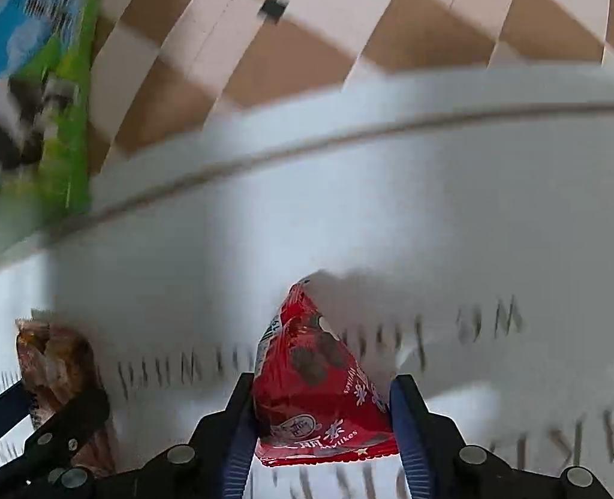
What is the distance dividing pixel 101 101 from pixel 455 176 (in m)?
0.19

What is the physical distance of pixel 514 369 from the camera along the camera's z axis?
0.423ft

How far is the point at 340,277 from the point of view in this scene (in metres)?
0.15

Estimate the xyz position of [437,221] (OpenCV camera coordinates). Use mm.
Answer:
(50, -12, 138)

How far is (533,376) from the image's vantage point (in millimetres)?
126

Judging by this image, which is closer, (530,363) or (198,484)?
(198,484)

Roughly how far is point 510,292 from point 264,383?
3.96 inches

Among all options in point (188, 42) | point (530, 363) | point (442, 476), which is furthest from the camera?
point (188, 42)

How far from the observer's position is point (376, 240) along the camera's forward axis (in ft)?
0.47

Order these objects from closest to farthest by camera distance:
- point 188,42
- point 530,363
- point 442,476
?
point 442,476
point 530,363
point 188,42

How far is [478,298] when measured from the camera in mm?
135

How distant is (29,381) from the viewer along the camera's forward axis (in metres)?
0.16

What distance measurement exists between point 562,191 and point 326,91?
107mm

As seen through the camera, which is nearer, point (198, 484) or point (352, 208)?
point (198, 484)

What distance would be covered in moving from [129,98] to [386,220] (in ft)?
0.48

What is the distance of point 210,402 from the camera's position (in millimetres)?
159

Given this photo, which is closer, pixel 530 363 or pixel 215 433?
pixel 215 433

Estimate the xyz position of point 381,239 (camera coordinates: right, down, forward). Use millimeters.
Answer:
(29, -4, 143)

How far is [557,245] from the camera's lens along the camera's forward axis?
12.5 centimetres

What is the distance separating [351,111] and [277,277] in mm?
76

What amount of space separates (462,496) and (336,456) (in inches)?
2.12

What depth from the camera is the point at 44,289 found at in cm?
18.6

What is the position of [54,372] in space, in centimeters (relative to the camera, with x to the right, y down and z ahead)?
(-13.9, 6.3, 16.0)
